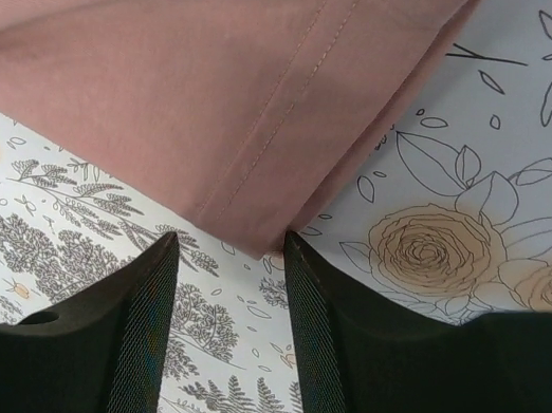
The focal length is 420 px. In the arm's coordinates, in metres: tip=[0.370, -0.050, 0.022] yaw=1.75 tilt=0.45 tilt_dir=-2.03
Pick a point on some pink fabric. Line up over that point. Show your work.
Pink fabric: pixel (225, 67)
Spot straight below the gripper: (233, 235)
Offset right in the picture ≈ -0.004 m
Offset up in the picture ≈ 0.061 m
Picture right, in the arm's axes = (cos(yaw), sin(yaw)) = (cos(1.75), sin(1.75)) = (-0.178, 0.984)
Picture up, in the arm's axes = (-sin(yaw), cos(yaw)) = (-0.984, -0.178)
Move = offset right × picture right + offset up × picture up = -0.004 × (-0.178, 0.984) + 0.061 × (-0.984, -0.178) = (-0.059, -0.015) m
Goal = tip + move = (0.370, -0.050) + (-0.059, -0.015) = (0.311, -0.065) m
Length of the move = √((-0.059)² + (-0.015)²) = 0.061 m
Lined up already (within 0.02 m)? 0.061 ≥ 0.02, so no
